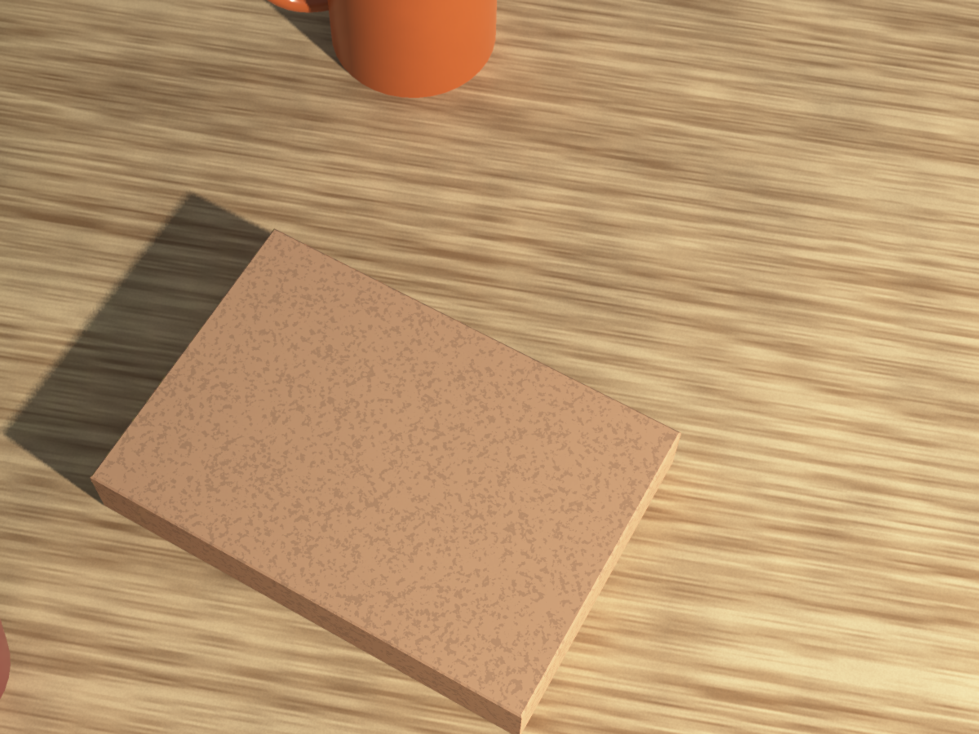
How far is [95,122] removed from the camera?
738mm

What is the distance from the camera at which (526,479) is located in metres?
0.626

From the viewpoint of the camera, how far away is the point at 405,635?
597 millimetres

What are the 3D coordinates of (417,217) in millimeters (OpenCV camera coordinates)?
(-33, -68, 718)

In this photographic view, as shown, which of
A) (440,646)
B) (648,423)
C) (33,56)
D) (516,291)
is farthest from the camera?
(33,56)

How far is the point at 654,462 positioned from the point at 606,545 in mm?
40

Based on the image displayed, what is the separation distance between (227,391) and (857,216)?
0.968 feet

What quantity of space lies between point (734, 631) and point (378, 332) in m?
0.188

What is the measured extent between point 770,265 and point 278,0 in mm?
256

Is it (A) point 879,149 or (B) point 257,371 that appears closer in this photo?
(B) point 257,371

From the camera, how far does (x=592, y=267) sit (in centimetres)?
70.7

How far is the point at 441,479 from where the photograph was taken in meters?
0.626

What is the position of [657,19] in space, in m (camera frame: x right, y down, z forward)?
(0.082, -0.169, 0.772)

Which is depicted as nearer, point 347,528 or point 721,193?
point 347,528

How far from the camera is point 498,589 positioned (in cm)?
60.6

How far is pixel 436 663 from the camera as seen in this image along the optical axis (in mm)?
592

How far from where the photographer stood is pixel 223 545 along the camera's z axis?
0.612m
